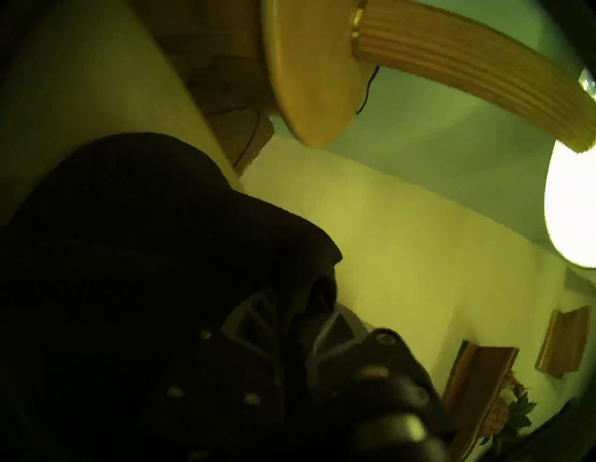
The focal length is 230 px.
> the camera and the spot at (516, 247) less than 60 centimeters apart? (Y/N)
N
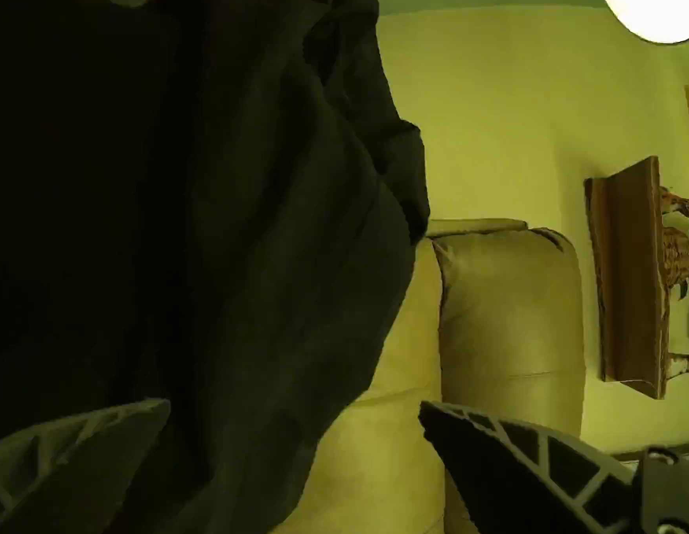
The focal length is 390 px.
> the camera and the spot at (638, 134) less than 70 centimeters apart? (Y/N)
N
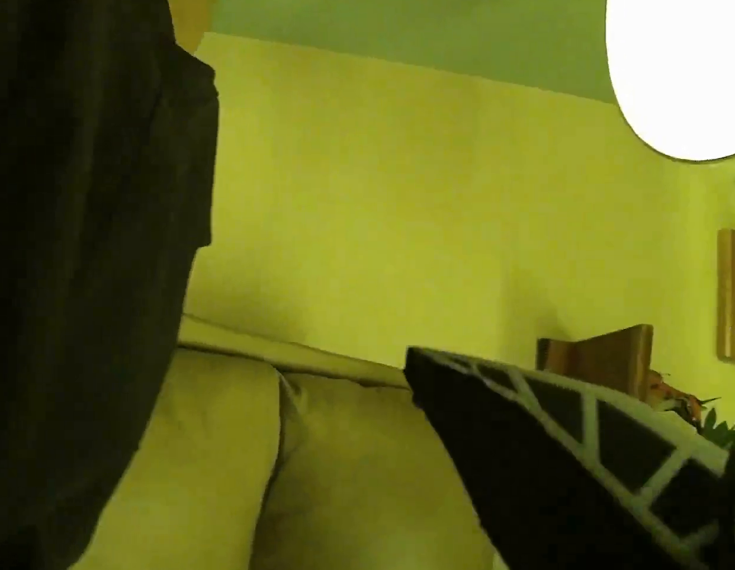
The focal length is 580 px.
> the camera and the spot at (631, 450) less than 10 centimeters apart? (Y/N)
Y
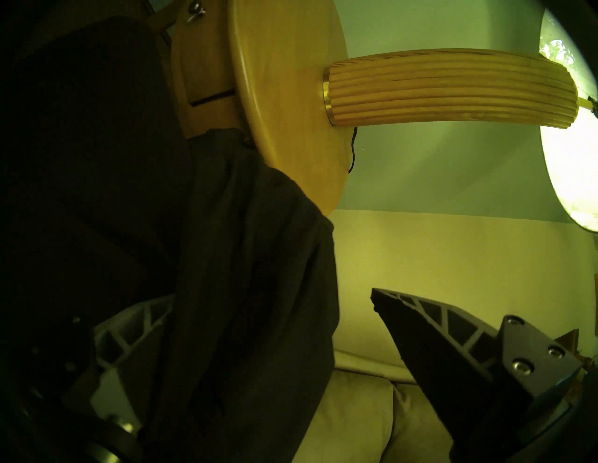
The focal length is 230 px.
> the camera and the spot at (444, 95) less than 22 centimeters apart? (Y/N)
N
